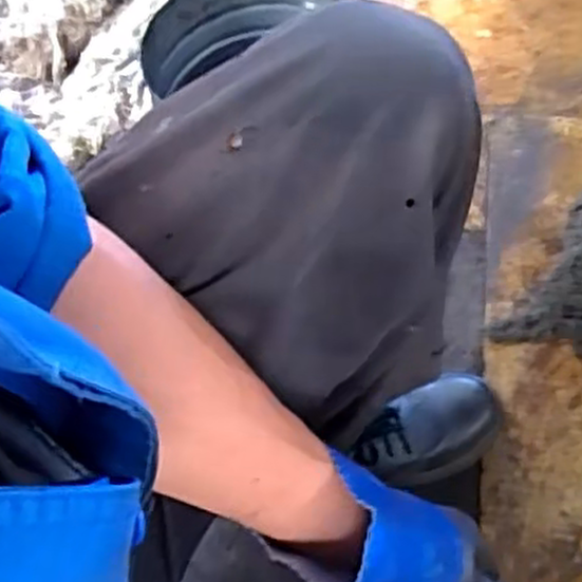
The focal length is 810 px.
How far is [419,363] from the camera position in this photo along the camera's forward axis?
72.4 centimetres

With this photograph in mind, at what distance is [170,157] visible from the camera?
0.43 metres

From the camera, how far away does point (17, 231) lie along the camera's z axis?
324 mm

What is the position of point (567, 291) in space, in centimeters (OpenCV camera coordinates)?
(30.3, 0.1, 86.5)

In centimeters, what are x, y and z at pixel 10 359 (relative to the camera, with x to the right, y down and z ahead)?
(-7.5, 1.9, 22.4)

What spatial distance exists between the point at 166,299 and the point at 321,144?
0.11 metres

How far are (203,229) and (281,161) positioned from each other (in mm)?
54

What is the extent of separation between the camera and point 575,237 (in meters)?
0.89

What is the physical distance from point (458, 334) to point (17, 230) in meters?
0.64

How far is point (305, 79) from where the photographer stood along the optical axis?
1.344 ft

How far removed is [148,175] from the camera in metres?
0.44

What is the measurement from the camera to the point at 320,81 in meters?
0.41

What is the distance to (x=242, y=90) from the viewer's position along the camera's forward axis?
424 mm

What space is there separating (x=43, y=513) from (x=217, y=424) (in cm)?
18.5

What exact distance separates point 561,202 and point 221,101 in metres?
0.65

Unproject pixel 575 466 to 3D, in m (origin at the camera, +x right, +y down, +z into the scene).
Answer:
(0.291, 0.180, 0.798)

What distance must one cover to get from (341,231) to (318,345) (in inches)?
3.16

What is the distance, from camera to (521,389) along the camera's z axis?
2.775 feet
